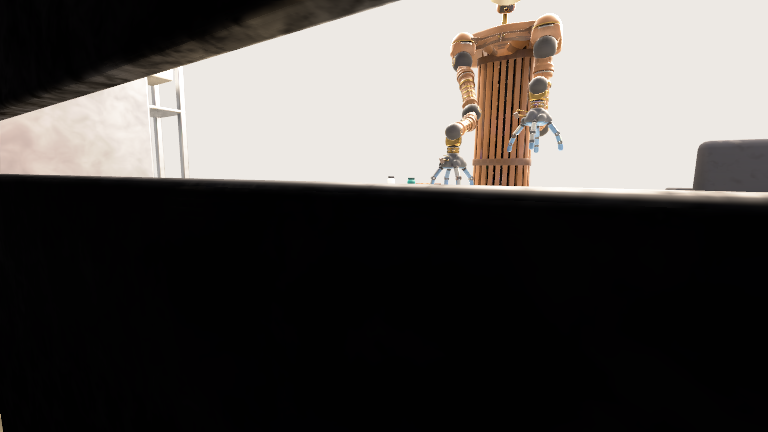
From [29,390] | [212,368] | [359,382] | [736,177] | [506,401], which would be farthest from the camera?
[736,177]

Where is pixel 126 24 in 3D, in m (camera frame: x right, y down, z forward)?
(-0.214, -0.159, 0.264)

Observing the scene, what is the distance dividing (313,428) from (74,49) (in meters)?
0.422

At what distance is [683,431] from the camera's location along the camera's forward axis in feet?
0.345

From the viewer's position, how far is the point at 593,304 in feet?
0.375

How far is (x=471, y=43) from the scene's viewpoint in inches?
78.77

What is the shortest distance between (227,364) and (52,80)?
392mm

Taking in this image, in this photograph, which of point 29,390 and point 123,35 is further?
point 29,390

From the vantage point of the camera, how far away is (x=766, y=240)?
0.091 m

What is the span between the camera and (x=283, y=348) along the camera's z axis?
0.203 meters

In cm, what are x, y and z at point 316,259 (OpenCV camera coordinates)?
(-3.8, 2.5, 18.1)

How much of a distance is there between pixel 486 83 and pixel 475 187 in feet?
7.318

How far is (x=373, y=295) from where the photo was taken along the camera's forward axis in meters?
0.163

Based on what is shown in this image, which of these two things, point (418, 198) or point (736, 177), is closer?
point (418, 198)

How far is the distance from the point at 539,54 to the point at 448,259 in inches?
82.28

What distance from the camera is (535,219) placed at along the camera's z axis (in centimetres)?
12.1

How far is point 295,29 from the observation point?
211 mm

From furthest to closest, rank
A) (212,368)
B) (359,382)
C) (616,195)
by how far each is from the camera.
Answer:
(212,368) → (359,382) → (616,195)

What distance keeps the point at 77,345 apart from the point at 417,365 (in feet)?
1.607

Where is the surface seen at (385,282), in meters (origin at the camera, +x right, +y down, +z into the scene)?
(0.001, 0.033, 0.159)

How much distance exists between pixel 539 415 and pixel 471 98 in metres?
1.945

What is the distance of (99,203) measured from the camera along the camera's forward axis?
328 mm
